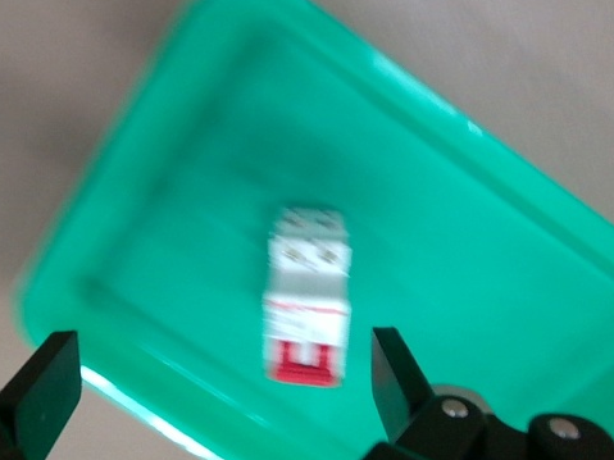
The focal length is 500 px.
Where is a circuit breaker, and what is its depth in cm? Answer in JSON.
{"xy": [305, 295], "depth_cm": 22.9}
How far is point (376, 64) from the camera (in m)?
0.229
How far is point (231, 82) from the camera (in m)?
0.266
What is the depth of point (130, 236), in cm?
30.5
